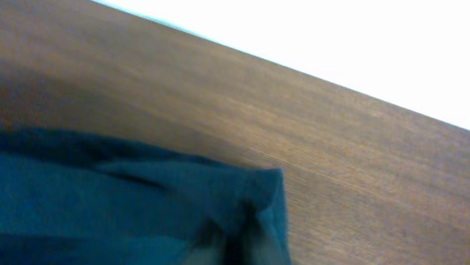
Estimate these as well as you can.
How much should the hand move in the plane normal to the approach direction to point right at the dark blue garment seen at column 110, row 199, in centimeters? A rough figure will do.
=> Left 12 cm and down 8 cm
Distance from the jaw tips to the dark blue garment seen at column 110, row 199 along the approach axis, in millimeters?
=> 104 mm
